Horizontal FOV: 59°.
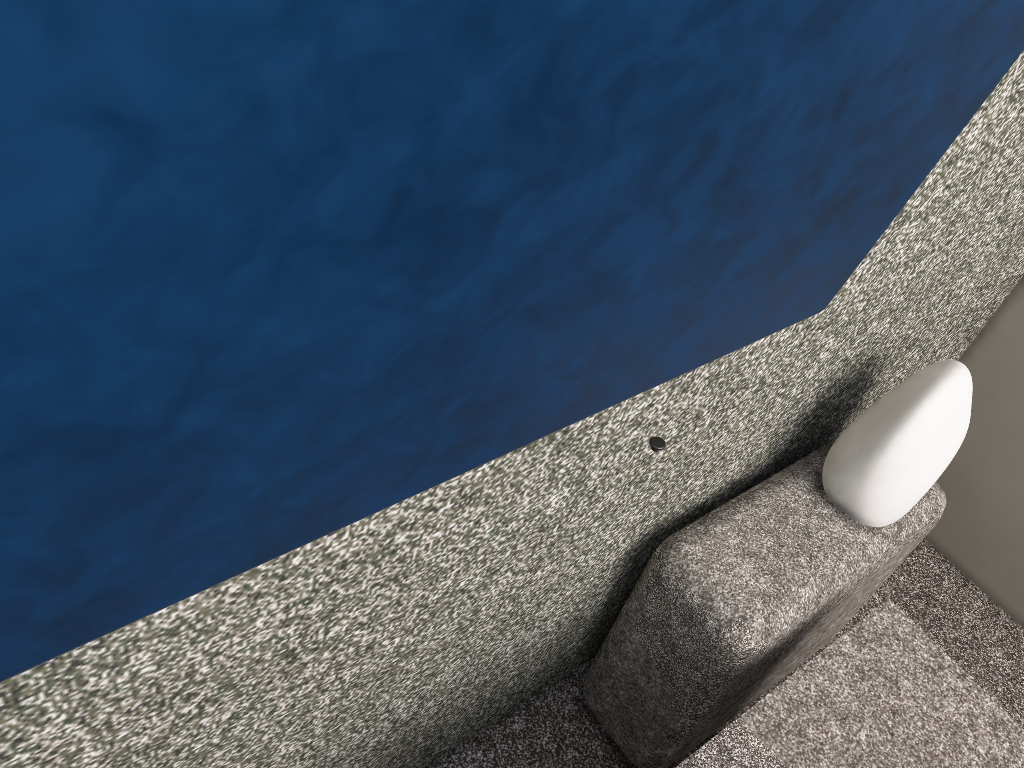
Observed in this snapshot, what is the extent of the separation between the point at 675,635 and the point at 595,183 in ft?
5.559

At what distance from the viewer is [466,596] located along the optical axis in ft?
5.807

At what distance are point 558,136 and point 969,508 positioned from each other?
311.9 cm

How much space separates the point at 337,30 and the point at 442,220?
0.577ft

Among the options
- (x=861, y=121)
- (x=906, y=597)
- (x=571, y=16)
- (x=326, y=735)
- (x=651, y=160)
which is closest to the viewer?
(x=571, y=16)

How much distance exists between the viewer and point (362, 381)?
0.681 meters

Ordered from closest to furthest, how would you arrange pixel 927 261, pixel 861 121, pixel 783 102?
pixel 783 102 → pixel 861 121 → pixel 927 261

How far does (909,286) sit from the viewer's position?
2169mm

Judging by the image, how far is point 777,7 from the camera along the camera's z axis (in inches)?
24.86

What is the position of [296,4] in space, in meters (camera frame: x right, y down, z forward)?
(-0.095, -0.168, 0.403)

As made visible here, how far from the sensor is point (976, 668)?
303.3cm

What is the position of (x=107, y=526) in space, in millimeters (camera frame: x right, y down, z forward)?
(-278, 98, 626)

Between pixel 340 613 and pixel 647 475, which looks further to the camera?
pixel 647 475

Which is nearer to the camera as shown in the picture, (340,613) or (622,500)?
(340,613)

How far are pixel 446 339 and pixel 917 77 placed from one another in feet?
1.728

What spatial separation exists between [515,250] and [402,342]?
0.107 m

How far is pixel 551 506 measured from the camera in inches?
67.85

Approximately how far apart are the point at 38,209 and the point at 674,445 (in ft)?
5.316

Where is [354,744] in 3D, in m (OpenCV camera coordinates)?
(-0.338, 0.774, 1.958)

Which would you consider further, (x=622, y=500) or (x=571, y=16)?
(x=622, y=500)

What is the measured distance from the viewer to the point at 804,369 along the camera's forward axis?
82.95 inches

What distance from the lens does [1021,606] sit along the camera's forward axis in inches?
124.98

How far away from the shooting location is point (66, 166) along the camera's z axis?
0.397m
